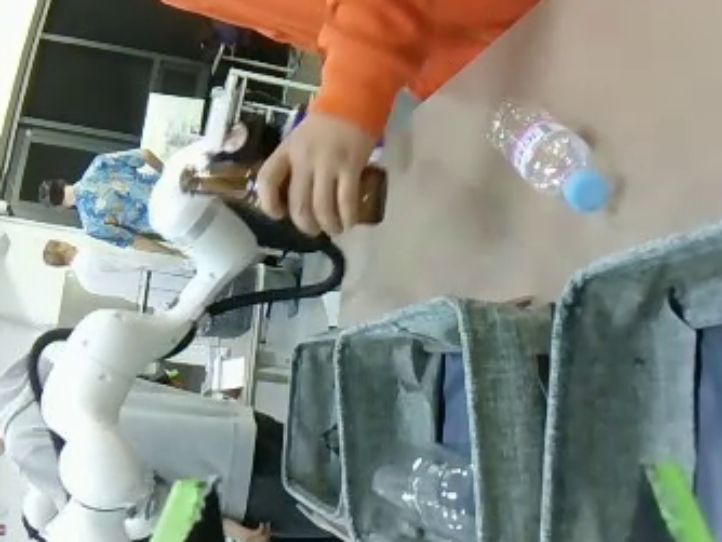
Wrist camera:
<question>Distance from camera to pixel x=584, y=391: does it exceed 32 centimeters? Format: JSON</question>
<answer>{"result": true}</answer>
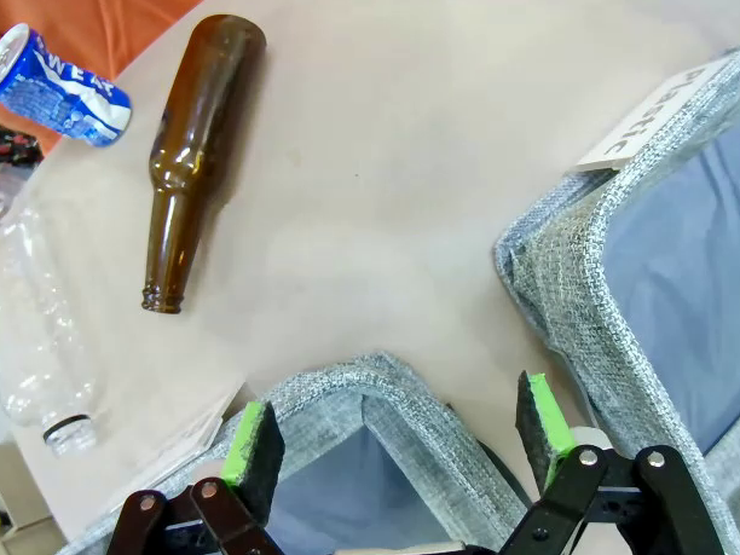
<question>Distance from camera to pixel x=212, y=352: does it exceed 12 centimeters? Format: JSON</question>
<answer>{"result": true}</answer>
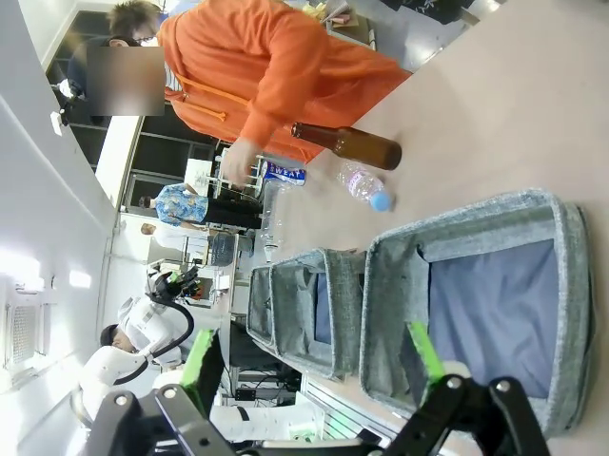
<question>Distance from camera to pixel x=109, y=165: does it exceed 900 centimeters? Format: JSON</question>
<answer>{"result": false}</answer>
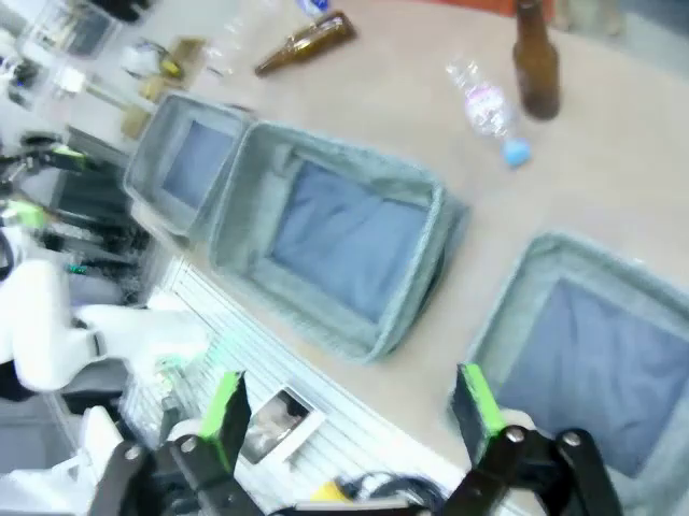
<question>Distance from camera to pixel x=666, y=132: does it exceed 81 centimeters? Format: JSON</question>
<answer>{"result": false}</answer>
